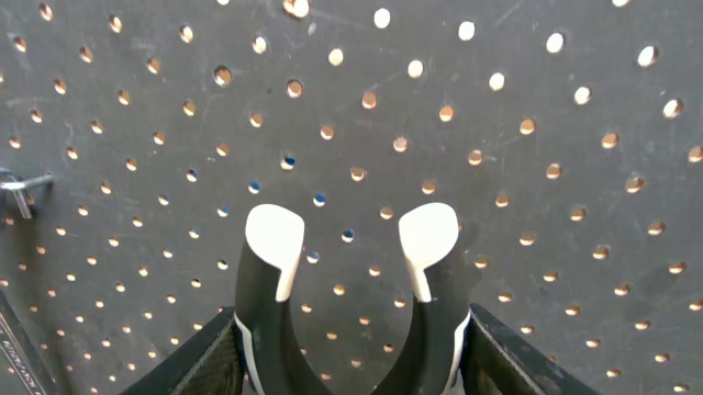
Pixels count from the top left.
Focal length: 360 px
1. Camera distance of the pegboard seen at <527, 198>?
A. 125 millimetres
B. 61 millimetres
A
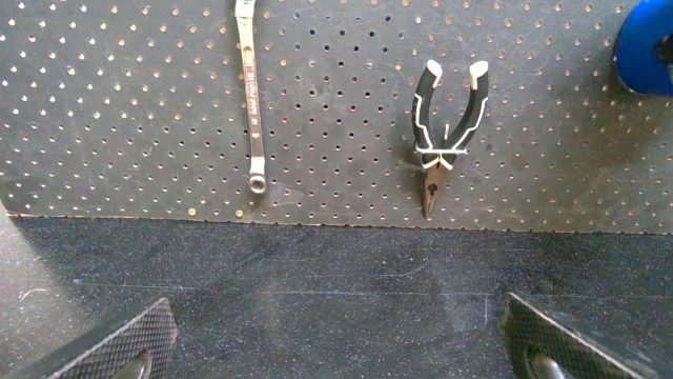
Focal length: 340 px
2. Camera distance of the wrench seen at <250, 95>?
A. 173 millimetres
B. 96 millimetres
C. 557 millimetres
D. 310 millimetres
D
